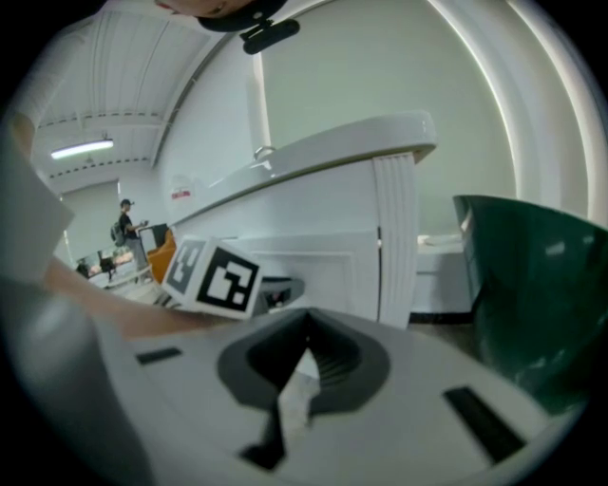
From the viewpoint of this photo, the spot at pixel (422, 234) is 26 inches away.
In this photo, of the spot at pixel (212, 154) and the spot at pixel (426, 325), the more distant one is the spot at pixel (212, 154).
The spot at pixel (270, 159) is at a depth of 9 inches.
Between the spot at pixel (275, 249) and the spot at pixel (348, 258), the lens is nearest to the spot at pixel (348, 258).
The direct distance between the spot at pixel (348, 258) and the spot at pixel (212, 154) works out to 58 inches.
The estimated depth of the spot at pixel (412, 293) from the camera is 7 inches.
